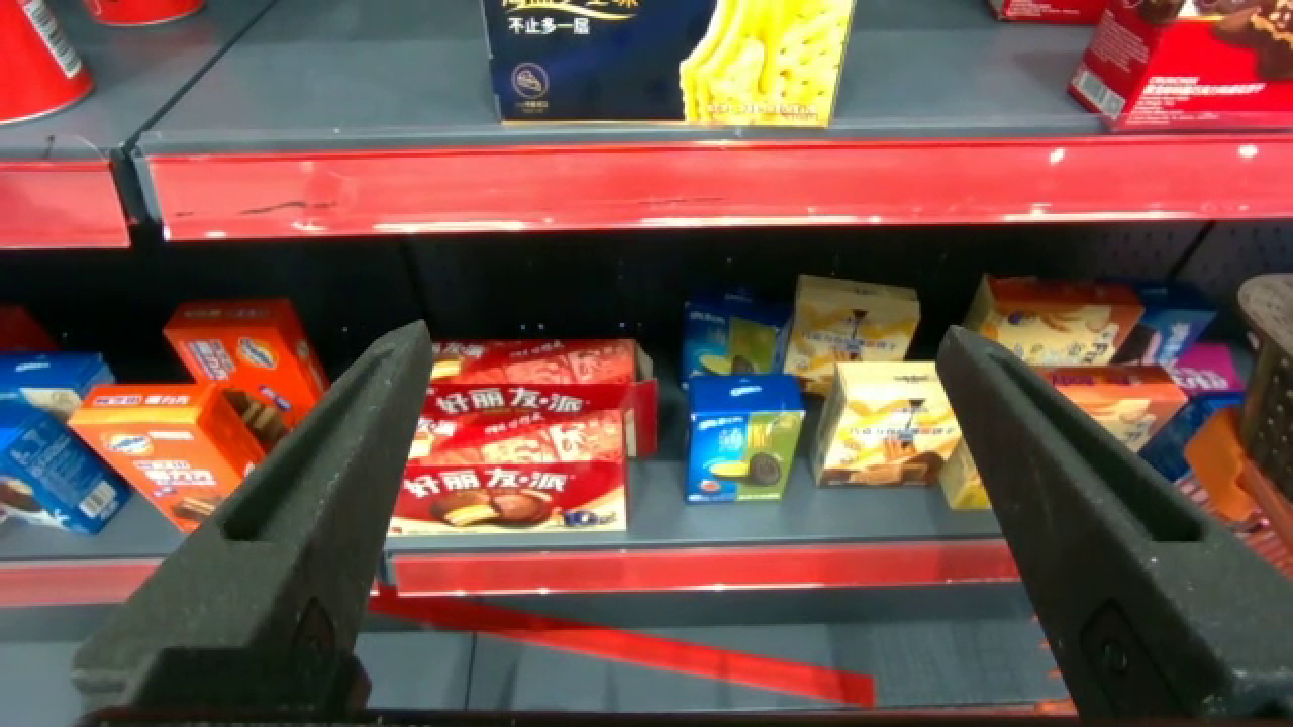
Query: If the robot picked up the blue box near (748, 406), which way would it have to carry it in the image to reach the can near (47, 81), down or up? Format: JSON
Result: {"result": "up"}
Query: Move the can near (47, 81), not the camera: which way, horizontally, gets it centred in the image? Format: JSON
Result: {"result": "right"}
Query: The can near (47, 81) is where the blue box near (748, 406) needs to go. Does it have to move closer to the camera or farther from the camera? Format: JSON
Result: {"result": "closer"}
Query: in this photo, which way does the can near (47, 81) have to slide to end up at the blue box near (748, 406): right or left? Format: JSON
Result: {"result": "right"}
